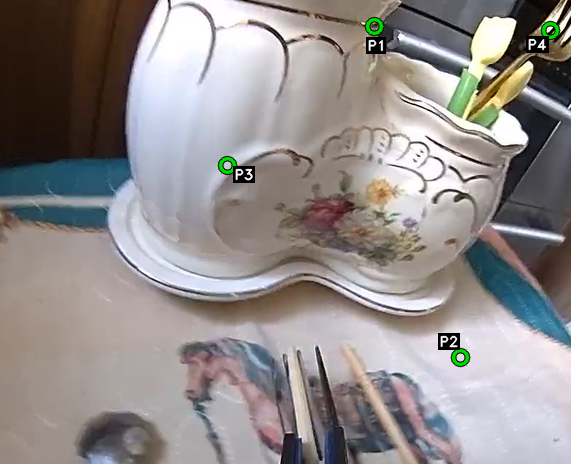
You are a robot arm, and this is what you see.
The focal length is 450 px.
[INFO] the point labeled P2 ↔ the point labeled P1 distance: 17.7 cm
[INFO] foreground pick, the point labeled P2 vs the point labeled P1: The point labeled P1
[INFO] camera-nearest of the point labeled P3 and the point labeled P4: The point labeled P3
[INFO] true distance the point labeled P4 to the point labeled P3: 20.3 cm
